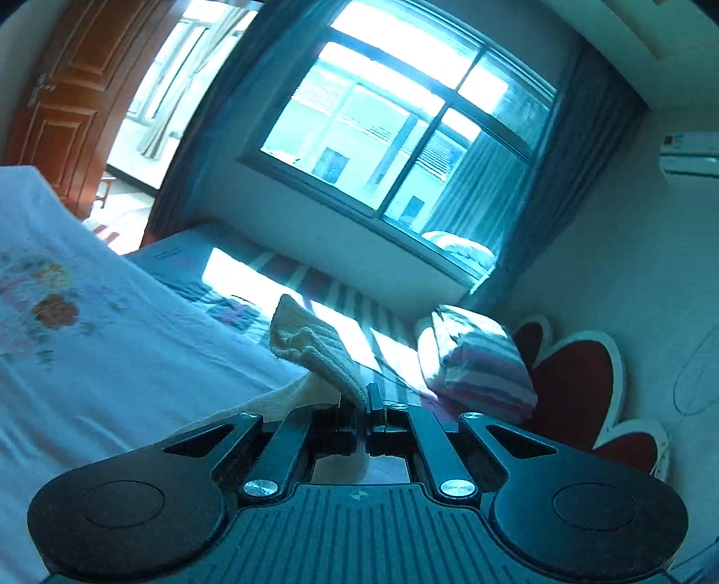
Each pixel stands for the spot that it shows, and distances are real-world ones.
The distance from the spot at <401, 216> to the spot at <104, 353> is 192 cm.
Of the two, the spot at <510, 297> and the spot at <487, 351>, the one nearest the camera is the spot at <487, 351>.
Of the spot at <294, 46> and the spot at <186, 307>, the camera is farther from the spot at <294, 46>.
The distance from the camera to the spot at <401, 216> comes out to 198 cm.
The distance from the camera to the spot at <352, 127> is 182 cm.
From where the picture was taken, the spot at <104, 353> is about 21 cm away.
